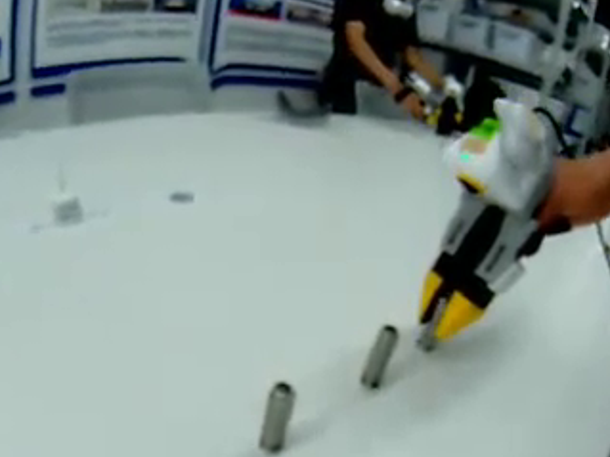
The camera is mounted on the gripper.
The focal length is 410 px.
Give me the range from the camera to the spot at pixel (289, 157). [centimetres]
83.7 cm

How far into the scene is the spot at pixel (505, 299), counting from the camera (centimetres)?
46.8 cm

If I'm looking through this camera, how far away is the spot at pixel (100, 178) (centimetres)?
60.1 cm

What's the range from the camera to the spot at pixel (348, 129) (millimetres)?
1253 mm

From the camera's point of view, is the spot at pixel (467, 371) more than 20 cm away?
yes

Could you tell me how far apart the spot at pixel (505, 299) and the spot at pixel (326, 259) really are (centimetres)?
23.7 cm

